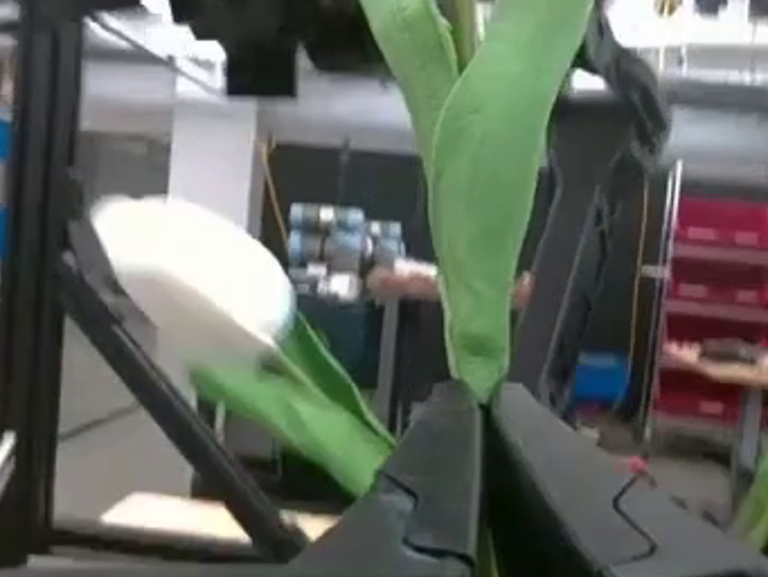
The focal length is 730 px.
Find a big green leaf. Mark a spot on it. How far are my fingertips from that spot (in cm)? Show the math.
Where the fingertips would meet: pixel (489, 411), depth ≈ 10.9 cm
Big green leaf: pixel (507, 91), depth ≈ 10.8 cm
Ahead = object depth − fingertip depth = 10.8 − 10.9 = -0.1 cm
Right of the fingertips ≈ 0.3 cm
Down from the fingertips ≈ -4.8 cm
Straight-line distance = √(ahead² + right² + down²) = √((-0.1)² + 0.3² + (-4.8)²) = 4.8 cm
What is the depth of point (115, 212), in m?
0.160
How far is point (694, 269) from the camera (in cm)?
391.9
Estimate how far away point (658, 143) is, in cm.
54.8
